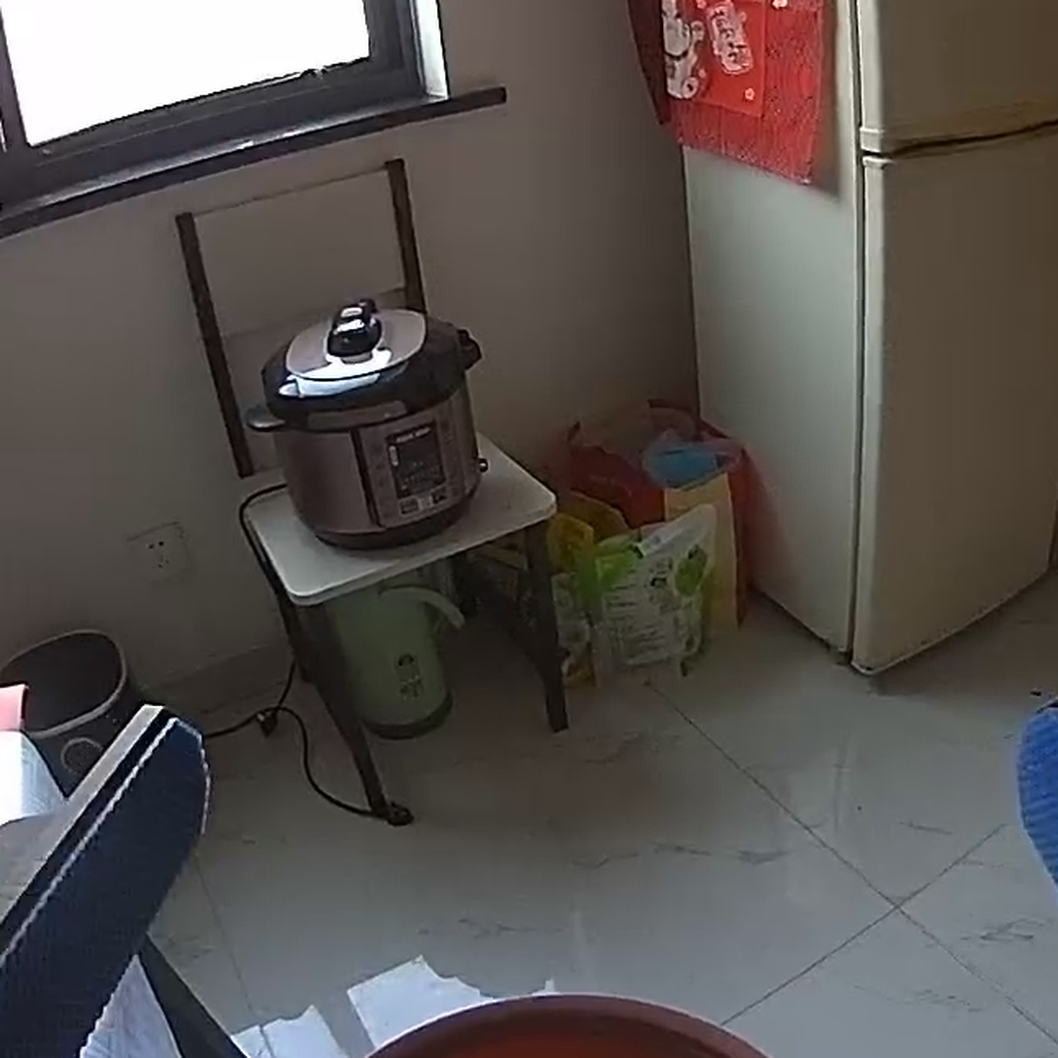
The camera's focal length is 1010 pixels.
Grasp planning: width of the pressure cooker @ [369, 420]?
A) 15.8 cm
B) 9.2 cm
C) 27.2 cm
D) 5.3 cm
C
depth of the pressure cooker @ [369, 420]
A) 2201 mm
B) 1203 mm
B
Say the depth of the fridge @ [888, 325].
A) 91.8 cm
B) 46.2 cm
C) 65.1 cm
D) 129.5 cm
D
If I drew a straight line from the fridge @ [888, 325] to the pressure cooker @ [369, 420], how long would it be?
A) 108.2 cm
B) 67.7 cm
B
